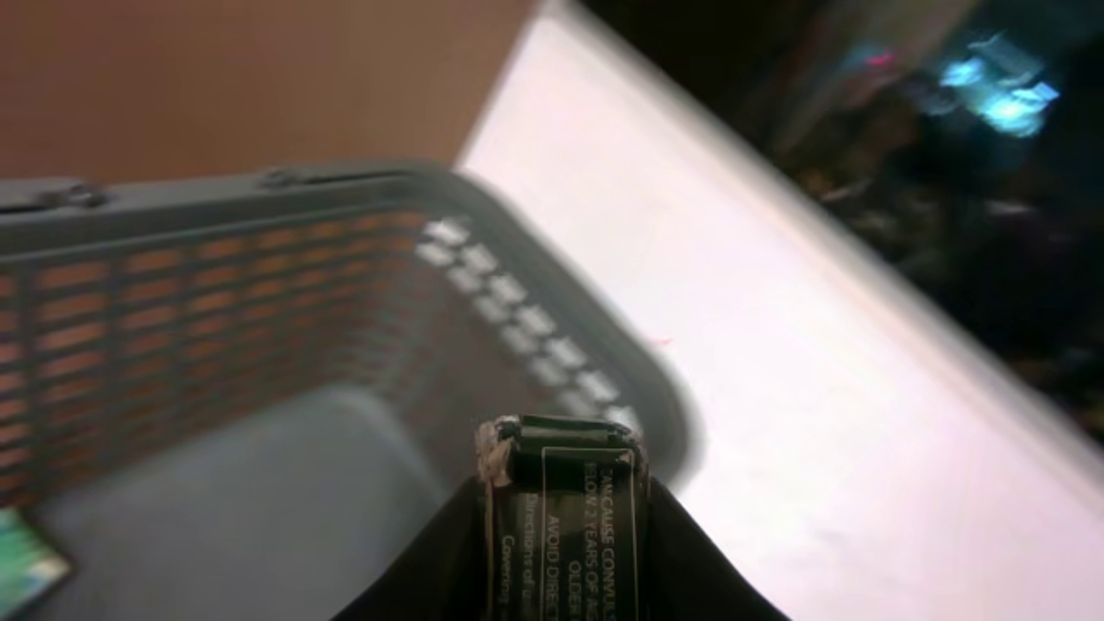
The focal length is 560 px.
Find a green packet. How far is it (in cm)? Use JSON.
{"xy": [561, 464], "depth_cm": 7.9}
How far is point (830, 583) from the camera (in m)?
0.609
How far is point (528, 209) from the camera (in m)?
0.693
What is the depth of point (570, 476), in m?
0.078
